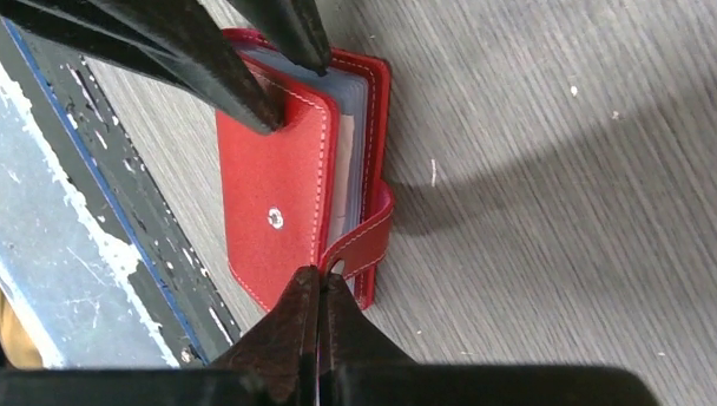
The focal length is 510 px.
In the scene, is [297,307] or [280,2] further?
[280,2]

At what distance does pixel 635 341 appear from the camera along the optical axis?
0.493 feet

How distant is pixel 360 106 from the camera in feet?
0.516

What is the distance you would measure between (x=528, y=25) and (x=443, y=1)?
25 mm

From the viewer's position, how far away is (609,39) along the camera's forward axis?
0.124 m

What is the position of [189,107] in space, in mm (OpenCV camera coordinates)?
(-80, -45, 238)

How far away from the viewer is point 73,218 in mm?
384

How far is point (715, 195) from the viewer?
0.124m

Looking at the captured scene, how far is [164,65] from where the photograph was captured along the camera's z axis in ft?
0.436

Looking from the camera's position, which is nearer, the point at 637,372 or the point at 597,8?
the point at 597,8

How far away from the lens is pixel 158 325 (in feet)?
1.193

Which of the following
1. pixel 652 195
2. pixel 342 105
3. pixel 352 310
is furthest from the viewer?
pixel 342 105

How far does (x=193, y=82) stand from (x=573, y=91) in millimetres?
99

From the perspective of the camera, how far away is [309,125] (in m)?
0.149

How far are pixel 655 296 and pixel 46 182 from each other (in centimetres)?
41.3

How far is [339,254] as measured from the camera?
5.76 inches

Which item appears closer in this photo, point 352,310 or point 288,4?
point 352,310

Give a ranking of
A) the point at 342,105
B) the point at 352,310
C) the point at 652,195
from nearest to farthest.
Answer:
the point at 352,310
the point at 652,195
the point at 342,105

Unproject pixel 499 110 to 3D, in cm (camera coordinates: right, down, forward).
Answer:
(3.9, -2.6, 14.7)

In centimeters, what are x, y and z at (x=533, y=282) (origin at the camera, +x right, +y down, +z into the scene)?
(5.5, 2.5, 16.3)

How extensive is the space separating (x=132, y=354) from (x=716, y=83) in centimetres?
44.8

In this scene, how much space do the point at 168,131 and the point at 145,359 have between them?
243mm
